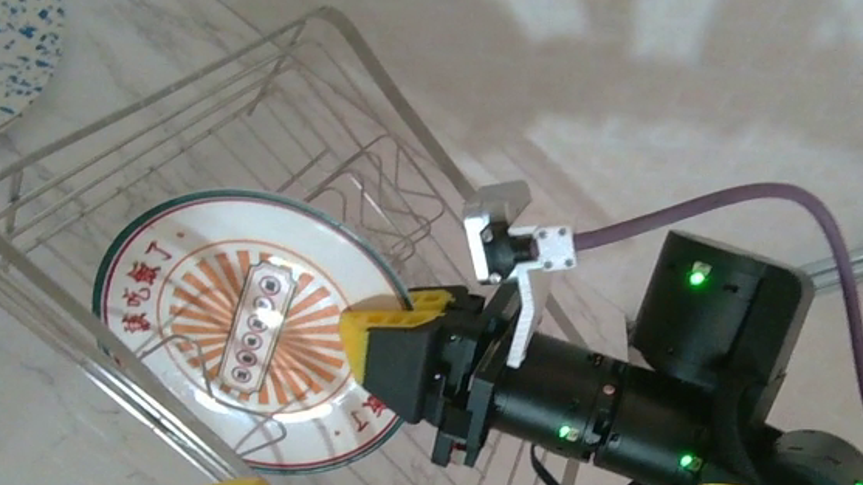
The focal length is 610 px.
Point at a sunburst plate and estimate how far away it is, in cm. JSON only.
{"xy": [239, 329], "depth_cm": 33.9}
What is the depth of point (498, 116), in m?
0.605
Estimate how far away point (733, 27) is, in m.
0.501
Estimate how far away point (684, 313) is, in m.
0.274
